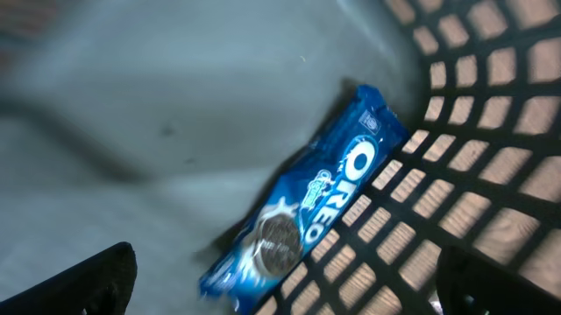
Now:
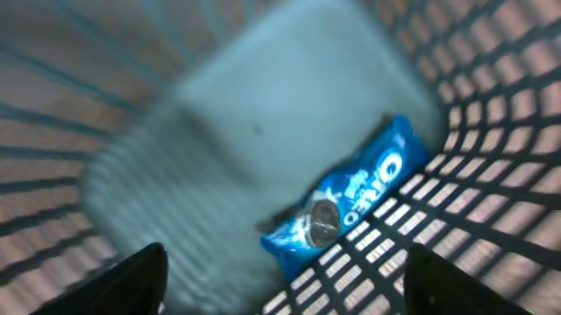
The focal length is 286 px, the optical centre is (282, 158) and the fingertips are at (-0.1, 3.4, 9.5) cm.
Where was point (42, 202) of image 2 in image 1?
out of view
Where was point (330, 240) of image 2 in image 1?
[291, 264]
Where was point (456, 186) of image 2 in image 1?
[452, 181]
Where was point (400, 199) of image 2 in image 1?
[374, 199]
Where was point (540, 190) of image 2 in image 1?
out of view
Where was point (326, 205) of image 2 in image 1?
[280, 222]
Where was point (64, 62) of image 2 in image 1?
out of view
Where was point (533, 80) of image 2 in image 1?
out of view
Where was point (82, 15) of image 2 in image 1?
out of view
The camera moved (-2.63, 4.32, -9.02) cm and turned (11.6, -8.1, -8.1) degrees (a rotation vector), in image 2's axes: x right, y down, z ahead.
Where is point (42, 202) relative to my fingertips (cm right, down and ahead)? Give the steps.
Same point in image 1: out of view, so can't triangulate
Depth ≈ 24.8 cm
Right of the camera ≈ -21.1 cm
Down from the camera ≈ 3.9 cm
Offset = (right, down, depth) - fingertips = (-21.1, 3.9, 24.8) - (-0.1, 3.4, 9.5) = (-21.0, 0.5, 15.3) cm
Between the fingers? no
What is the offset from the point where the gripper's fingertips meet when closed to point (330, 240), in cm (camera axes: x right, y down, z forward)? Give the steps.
Same point in image 1: (291, 264)
Lens distortion: small
With the camera's turn undone = (291, 264) rotated by (-11.6, 8.1, 8.1) degrees = (314, 341)
Shift in y = 341 - 240 = 101 px
Pixels from centre = 341 - 158 = 183 px
Depth = (focal length * move down - pixels from centre * move ahead) / shift = (286 * 4.32 - 183 * (-9.02)) / 101 = (1235.52 - (-1650.66)) / 101 = 2886.18 / 101 = 28.6 cm
Right of the camera = (x - centre x) * depth / focal length = (330 - 282) * 28.6 / 286 = 4.8 cm
Down from the camera = (y - centre y) * depth / focal length = (240 - 158) * 28.6 / 286 = 8.2 cm
Offset = (right, down, depth) - fingertips = (4.8, 8.2, 28.6) - (-0.1, 3.4, 9.5) = (4.9, 4.8, 19.1) cm
Between the fingers? no
